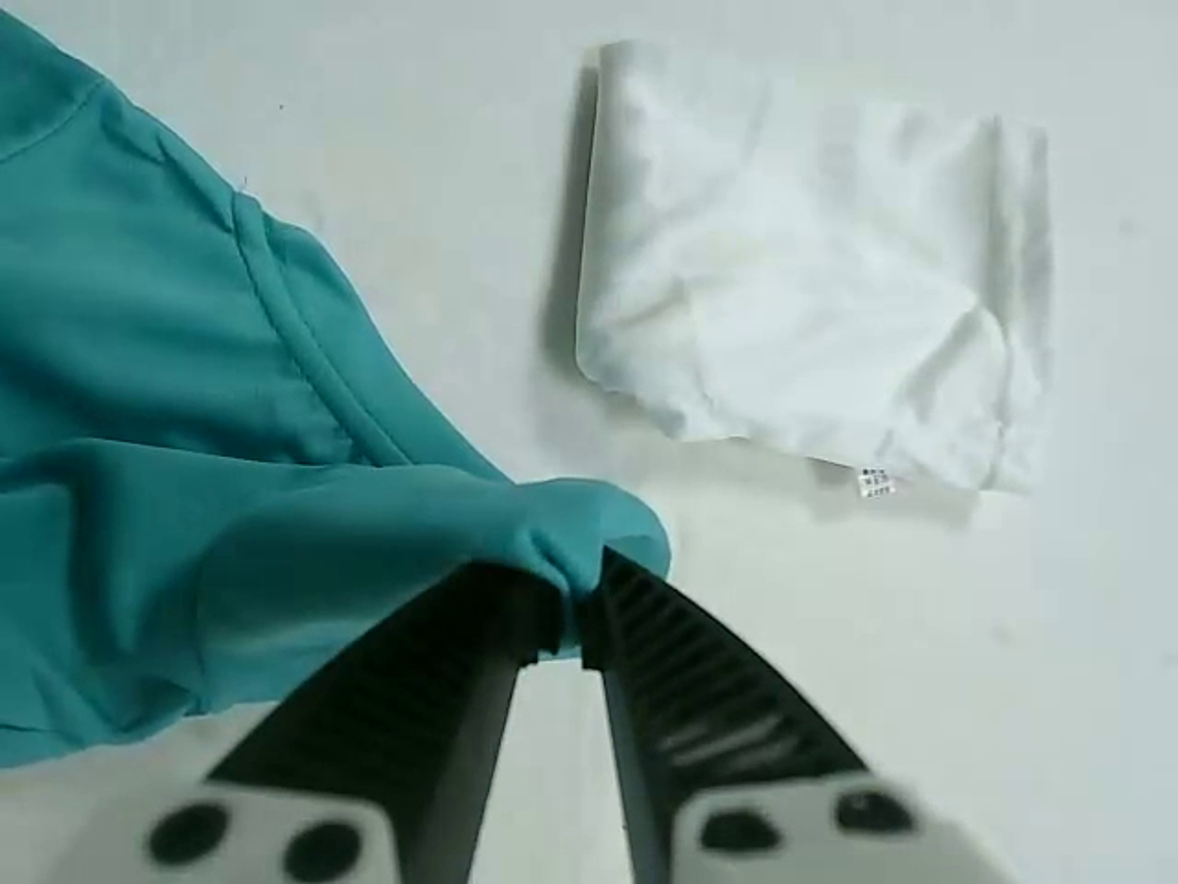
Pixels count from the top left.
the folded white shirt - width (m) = 0.155
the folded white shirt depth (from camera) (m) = 0.252
